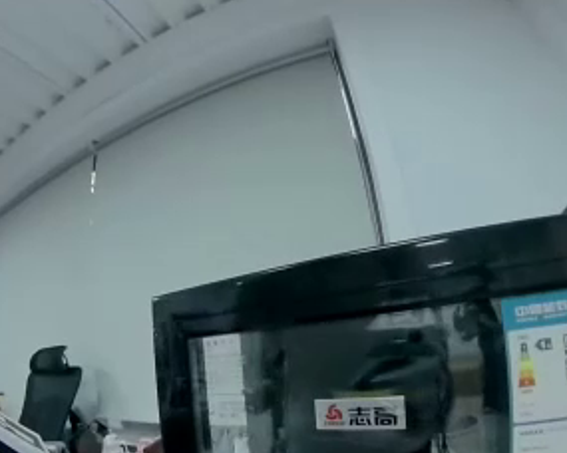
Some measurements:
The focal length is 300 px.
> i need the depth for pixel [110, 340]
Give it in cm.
About 156.7 cm.
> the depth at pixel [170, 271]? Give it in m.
About 1.576 m.
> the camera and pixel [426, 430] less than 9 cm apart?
No.
